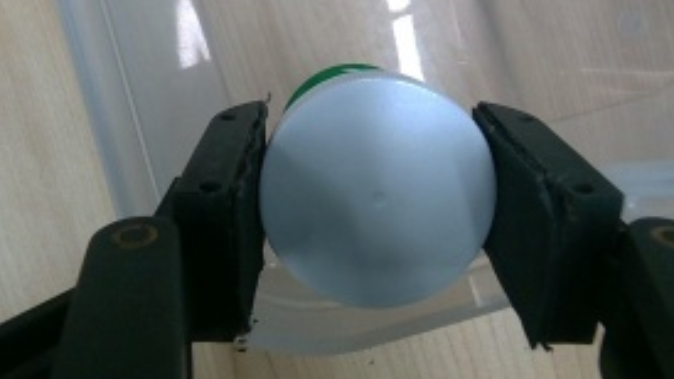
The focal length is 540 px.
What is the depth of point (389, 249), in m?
0.090
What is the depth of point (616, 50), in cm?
19.1
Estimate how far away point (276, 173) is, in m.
0.090
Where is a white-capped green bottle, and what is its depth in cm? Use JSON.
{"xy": [377, 190], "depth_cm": 8.8}
